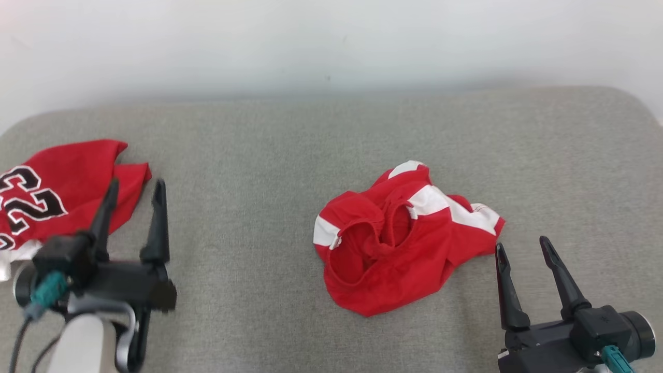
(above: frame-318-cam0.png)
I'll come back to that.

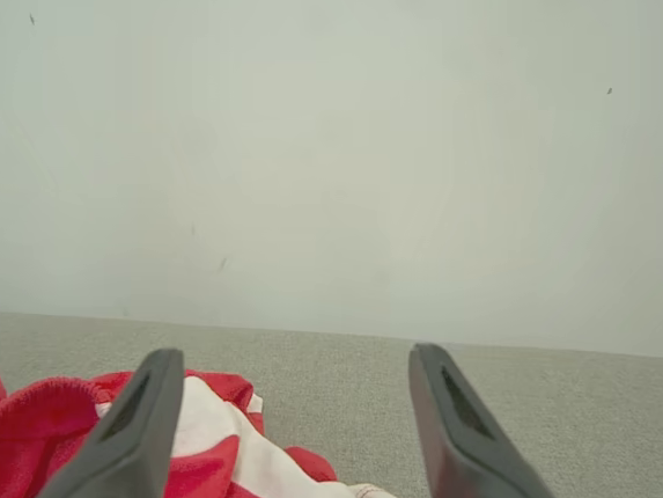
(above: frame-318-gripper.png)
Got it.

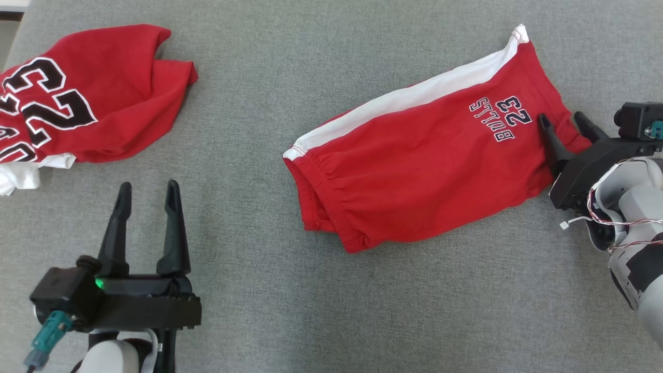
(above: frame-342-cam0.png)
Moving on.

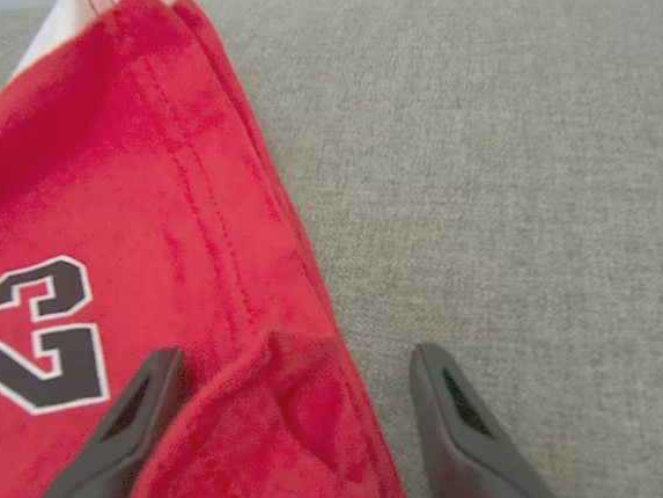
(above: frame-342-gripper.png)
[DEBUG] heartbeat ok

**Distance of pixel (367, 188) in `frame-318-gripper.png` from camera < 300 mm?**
no

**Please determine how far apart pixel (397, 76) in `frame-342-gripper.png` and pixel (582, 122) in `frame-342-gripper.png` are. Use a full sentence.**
The direct distance between pixel (397, 76) in `frame-342-gripper.png` and pixel (582, 122) in `frame-342-gripper.png` works out to 47 mm.

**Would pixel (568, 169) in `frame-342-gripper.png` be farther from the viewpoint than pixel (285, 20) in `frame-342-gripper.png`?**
no

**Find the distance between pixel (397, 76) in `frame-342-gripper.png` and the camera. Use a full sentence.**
The estimated depth of pixel (397, 76) in `frame-342-gripper.png` from the camera is 152 mm.

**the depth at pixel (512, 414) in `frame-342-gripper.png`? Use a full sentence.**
The camera sees pixel (512, 414) in `frame-342-gripper.png` at a depth of 86 mm.

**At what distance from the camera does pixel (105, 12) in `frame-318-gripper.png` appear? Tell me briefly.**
Pixel (105, 12) in `frame-318-gripper.png` lies at roughly 595 mm from the camera.

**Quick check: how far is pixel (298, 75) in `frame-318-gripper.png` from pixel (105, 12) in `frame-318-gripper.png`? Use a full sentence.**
The direct distance between pixel (298, 75) in `frame-318-gripper.png` and pixel (105, 12) in `frame-318-gripper.png` works out to 198 mm.

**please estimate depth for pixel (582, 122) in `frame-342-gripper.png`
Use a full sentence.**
The estimated depth of pixel (582, 122) in `frame-342-gripper.png` from the camera is 128 mm.

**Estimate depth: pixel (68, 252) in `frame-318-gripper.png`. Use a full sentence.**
The distance between the camera and pixel (68, 252) in `frame-318-gripper.png` comes out to 652 mm.

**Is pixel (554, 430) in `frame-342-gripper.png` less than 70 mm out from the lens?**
no

